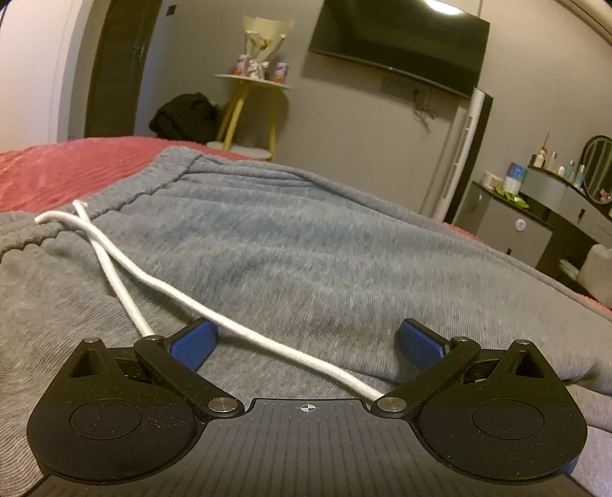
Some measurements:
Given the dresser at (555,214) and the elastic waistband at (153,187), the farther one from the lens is the dresser.
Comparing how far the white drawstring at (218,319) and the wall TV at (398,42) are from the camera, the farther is the wall TV.
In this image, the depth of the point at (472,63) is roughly 1.17 metres.
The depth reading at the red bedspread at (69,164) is 0.29 metres.
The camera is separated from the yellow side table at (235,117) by 1.28 metres.
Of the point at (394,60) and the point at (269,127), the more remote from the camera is the point at (269,127).
